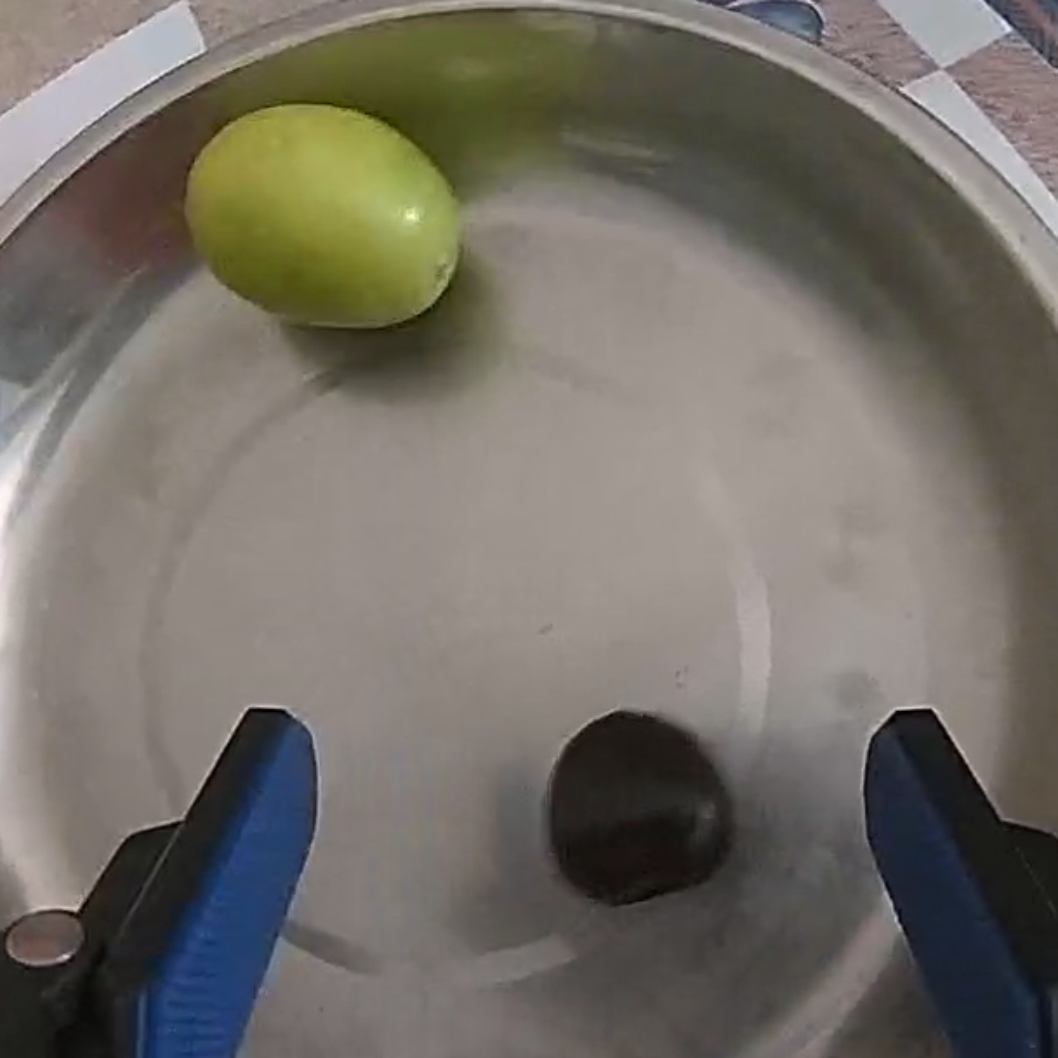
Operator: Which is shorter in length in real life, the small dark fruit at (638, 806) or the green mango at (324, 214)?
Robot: the small dark fruit
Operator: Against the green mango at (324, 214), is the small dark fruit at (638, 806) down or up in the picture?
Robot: down
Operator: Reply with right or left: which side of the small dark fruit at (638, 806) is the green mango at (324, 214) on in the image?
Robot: left
